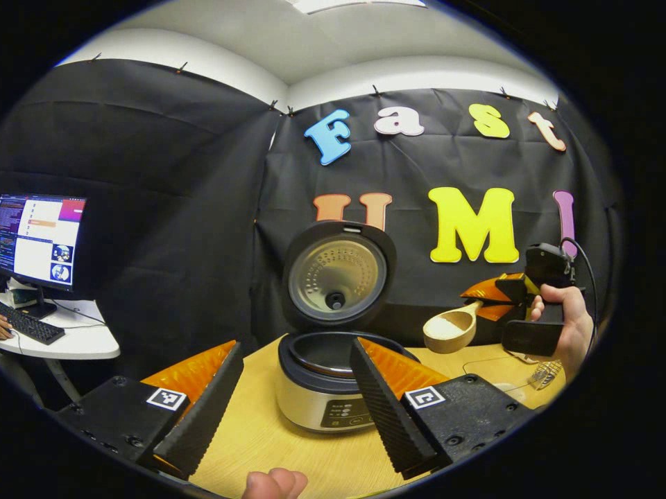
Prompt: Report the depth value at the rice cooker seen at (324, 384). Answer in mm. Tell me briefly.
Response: Maybe 215 millimeters.

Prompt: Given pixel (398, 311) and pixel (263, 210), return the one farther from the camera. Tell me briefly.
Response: Farther: pixel (263, 210)

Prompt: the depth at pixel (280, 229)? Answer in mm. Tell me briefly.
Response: Depth: 937 millimeters.

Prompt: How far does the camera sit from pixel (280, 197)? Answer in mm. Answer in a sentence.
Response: I'd estimate 982 millimeters.

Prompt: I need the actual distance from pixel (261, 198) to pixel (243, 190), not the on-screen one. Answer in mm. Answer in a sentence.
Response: I get 102 millimeters.

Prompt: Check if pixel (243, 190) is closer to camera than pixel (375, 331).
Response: No

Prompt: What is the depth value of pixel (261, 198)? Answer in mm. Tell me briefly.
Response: Looks like 998 millimeters.

